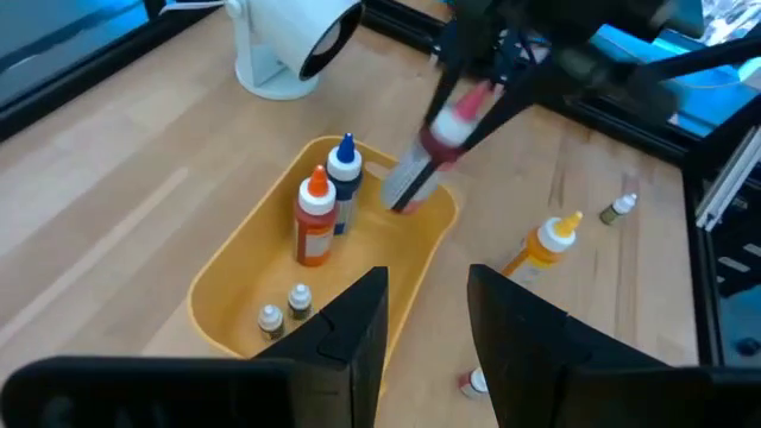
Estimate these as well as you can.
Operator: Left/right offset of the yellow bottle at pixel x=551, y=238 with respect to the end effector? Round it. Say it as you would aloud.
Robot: Right: five inches
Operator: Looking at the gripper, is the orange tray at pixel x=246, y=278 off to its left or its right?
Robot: Left
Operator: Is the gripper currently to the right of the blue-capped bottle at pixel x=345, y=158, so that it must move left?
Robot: Yes
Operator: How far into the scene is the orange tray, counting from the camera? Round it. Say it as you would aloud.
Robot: Twelve inches
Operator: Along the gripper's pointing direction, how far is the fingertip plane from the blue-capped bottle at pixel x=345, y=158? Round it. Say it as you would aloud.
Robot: Eight inches
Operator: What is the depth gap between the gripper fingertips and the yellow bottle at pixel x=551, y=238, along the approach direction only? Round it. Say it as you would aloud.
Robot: Eight inches
